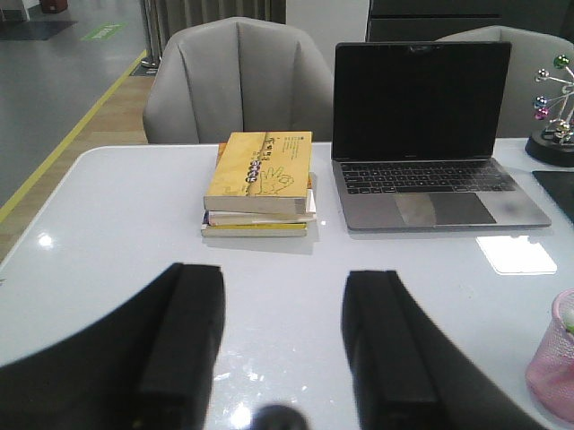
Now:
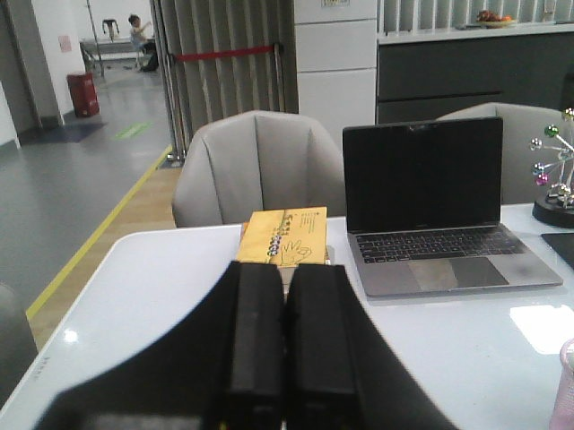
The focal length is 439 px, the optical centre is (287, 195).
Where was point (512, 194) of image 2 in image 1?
[508, 128]
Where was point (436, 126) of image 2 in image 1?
[439, 48]
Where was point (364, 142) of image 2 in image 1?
[359, 61]
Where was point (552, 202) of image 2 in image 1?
[548, 138]
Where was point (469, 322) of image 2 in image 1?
[452, 260]
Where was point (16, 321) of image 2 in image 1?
out of view
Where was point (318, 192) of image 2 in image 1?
[304, 112]
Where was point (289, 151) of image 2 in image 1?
[274, 66]
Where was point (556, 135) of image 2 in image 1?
[565, 67]
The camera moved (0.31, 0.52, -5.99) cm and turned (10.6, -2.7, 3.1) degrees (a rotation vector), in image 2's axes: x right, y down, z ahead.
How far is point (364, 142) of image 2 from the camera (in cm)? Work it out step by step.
Same point in image 1: (359, 61)
Lens distortion: small
Corrected for the turn = (359, 61) rotated by (-10.6, 2.7, -3.1) degrees = (372, 141)
Disparity in x = 372 - 364 = 8 px, too small to triangulate
Depth by eye ≈ 82.6 cm
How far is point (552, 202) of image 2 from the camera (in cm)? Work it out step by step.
Same point in image 1: (548, 138)
Lens distortion: small
Corrected for the turn = (548, 138) rotated by (-10.6, 2.7, -3.1) degrees = (573, 204)
Disparity in x = 573 - 552 = 21 px
Pixels from centre = 573 - 287 = 286 px
Depth = (focal length · move right - pixels from centre · move ahead) / disparity = (439 · 0.31 - 286 · (-5.99)) / 21 = (136.09 - (-1713.14)) / 21 = 1849.23 / 21 = 88.1 cm
